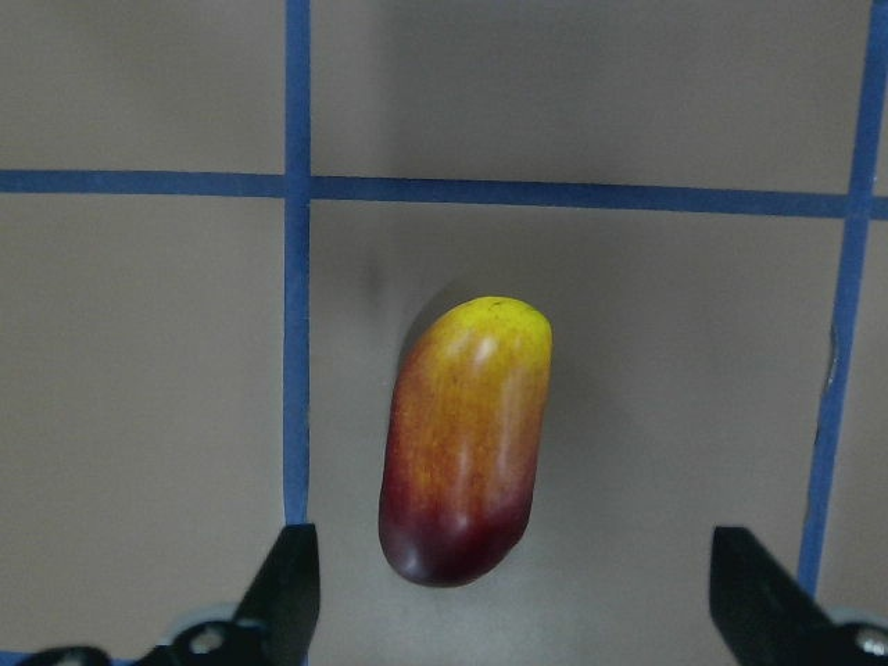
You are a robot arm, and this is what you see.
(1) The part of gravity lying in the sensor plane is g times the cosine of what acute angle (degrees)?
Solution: About 81 degrees.
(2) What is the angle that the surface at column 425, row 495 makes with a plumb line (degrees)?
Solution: About 77 degrees.
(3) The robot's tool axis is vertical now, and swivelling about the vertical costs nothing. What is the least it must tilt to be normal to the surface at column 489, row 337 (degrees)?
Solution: About 23 degrees.
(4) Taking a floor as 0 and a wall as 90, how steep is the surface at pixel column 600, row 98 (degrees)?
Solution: About 0 degrees.
